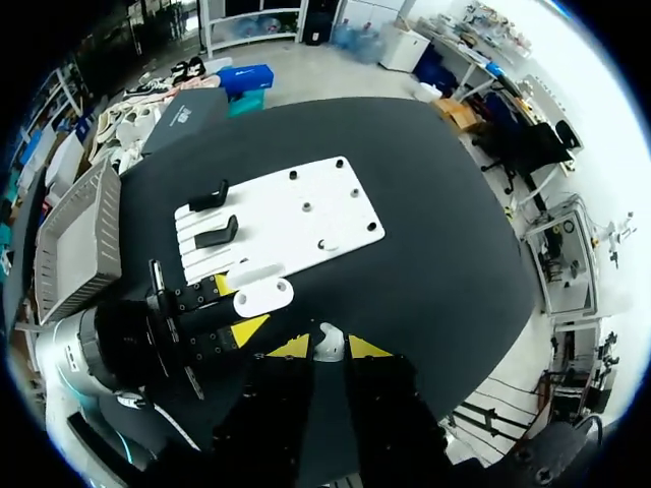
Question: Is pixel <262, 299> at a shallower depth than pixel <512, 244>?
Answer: Yes.

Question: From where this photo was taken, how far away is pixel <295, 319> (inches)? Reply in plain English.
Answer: Close to 10.9 inches.

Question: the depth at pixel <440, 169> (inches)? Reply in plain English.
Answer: 15.6 inches from the camera.

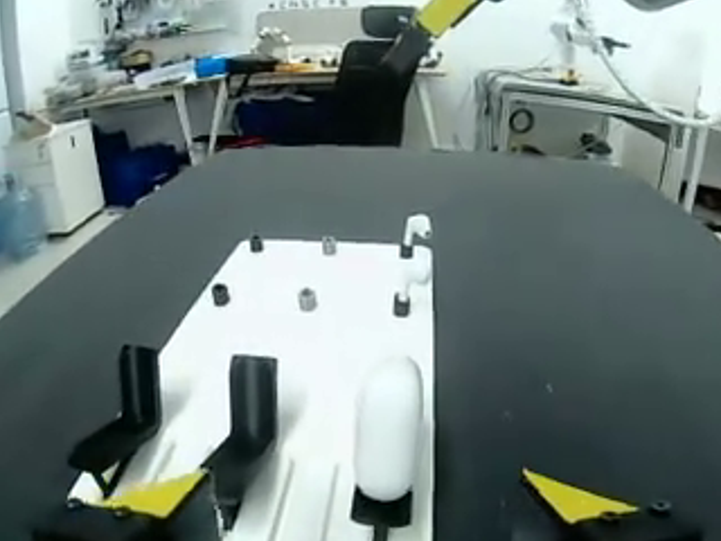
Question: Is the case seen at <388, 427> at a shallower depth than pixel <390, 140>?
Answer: Yes.

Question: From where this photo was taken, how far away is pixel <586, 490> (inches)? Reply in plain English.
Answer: Close to 7.2 inches.

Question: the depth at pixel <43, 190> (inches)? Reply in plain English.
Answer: 89.2 inches from the camera.

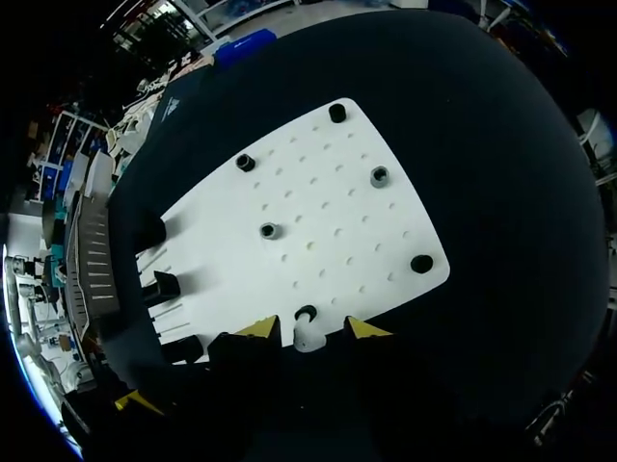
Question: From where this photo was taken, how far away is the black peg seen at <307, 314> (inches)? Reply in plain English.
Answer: Close to 4.8 inches.

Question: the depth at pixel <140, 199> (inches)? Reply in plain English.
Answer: 8.2 inches from the camera.

